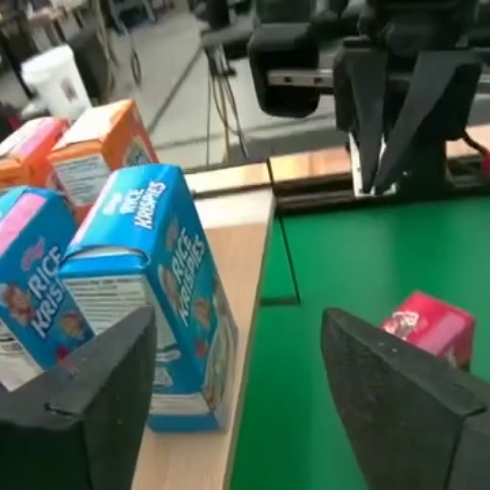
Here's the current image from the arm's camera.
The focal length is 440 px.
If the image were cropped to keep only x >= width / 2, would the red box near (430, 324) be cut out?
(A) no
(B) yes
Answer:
A
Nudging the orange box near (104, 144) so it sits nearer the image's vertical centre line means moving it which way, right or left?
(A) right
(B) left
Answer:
A
